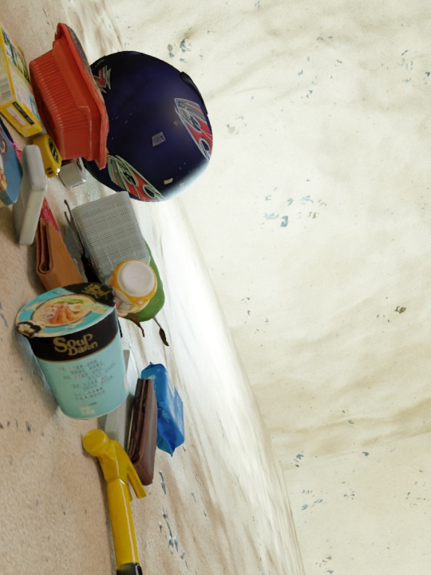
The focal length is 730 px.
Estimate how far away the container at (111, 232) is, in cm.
106.7
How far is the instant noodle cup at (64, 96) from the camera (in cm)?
107.3
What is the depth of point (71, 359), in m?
0.730
